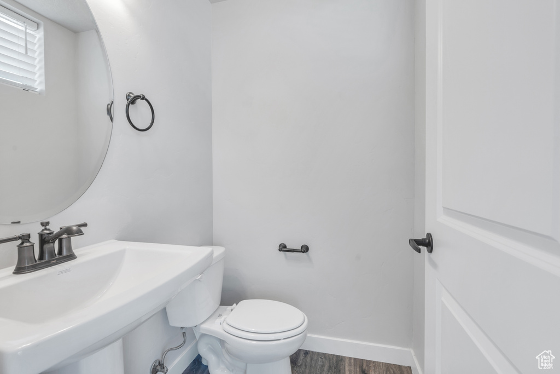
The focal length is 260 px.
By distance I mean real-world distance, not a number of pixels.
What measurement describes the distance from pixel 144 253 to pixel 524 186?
1.07m

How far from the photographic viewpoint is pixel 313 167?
5.65 feet

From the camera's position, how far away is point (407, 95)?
1.57 m

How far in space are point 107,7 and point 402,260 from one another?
195 centimetres

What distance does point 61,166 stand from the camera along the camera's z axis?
94 centimetres

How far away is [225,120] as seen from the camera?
1.86 m

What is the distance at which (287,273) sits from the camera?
1775 millimetres

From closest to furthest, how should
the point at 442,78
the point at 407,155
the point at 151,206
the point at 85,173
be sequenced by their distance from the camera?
the point at 442,78 → the point at 85,173 → the point at 151,206 → the point at 407,155

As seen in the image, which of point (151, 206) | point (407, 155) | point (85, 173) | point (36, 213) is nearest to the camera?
point (36, 213)

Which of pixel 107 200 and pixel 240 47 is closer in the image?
pixel 107 200

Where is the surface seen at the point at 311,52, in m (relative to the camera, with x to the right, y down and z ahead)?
(0.20, -0.87, 1.71)

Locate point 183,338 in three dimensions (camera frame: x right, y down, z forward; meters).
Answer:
(-0.54, 0.85, 1.48)

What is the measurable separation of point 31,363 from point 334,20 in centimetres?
197

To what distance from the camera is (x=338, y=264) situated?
1.70 meters

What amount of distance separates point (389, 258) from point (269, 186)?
0.89 metres

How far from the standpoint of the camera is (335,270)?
1702 millimetres

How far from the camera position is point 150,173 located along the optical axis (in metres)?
1.33

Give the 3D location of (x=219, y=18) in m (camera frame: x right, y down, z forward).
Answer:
(-0.43, -1.19, 1.86)

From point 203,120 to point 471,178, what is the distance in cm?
161

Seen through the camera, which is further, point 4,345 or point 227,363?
point 227,363

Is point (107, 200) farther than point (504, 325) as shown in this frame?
Yes

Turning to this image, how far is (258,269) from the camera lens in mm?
1824

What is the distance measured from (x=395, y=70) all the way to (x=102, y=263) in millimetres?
1758
